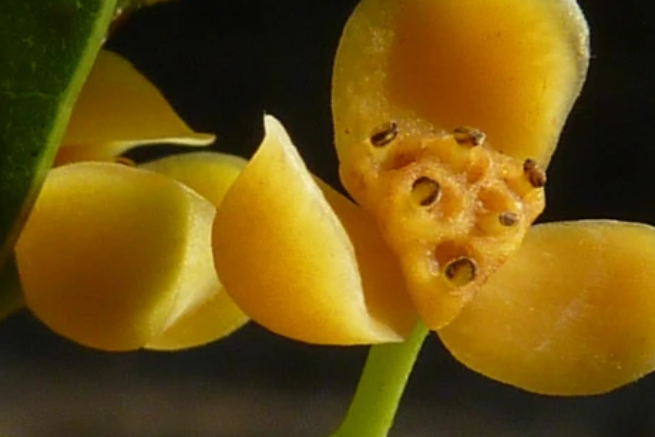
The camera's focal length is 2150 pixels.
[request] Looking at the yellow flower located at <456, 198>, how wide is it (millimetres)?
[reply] 10 mm.
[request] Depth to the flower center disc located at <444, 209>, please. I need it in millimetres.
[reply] 52 mm.
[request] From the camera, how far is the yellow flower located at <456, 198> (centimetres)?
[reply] 5.2 cm.
